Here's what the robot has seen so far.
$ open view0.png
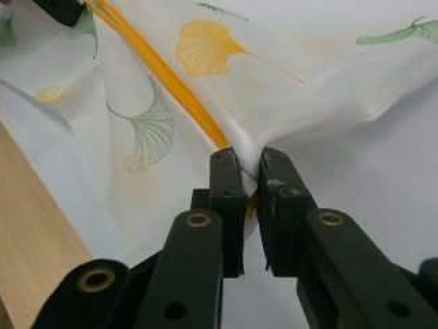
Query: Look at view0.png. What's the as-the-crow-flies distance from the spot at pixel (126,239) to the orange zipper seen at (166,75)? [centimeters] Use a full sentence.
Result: In the real scene, the spot at pixel (126,239) and the orange zipper seen at (166,75) are separated by 9.9 cm, point to point.
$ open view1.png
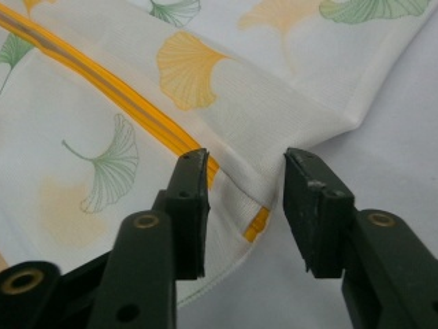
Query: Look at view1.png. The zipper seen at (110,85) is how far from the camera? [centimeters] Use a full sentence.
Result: The range from the camera to the zipper seen at (110,85) is 17.9 cm.
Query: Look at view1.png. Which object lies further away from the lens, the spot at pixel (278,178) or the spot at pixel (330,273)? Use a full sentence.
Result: Between the spot at pixel (278,178) and the spot at pixel (330,273), the one lying at greater depth is the spot at pixel (278,178).
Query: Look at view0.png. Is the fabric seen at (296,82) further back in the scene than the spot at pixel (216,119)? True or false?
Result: true
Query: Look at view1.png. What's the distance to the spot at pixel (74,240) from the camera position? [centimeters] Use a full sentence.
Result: The z-distance from the camera to the spot at pixel (74,240) is 15.7 cm.
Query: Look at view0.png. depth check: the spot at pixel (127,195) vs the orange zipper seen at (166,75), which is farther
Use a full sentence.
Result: Of the spot at pixel (127,195) and the orange zipper seen at (166,75), the one farther from the camera is the spot at pixel (127,195).
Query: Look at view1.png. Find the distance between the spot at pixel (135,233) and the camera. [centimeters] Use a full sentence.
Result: The spot at pixel (135,233) lies at roughly 6.8 cm from the camera.
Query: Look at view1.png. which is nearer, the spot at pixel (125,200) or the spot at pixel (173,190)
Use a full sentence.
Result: Weighing the spot at pixel (125,200) against the spot at pixel (173,190) for camera distance, the nearer is the spot at pixel (173,190).
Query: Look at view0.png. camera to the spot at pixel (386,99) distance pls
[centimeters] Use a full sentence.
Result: The spot at pixel (386,99) lies at roughly 16.0 cm from the camera.
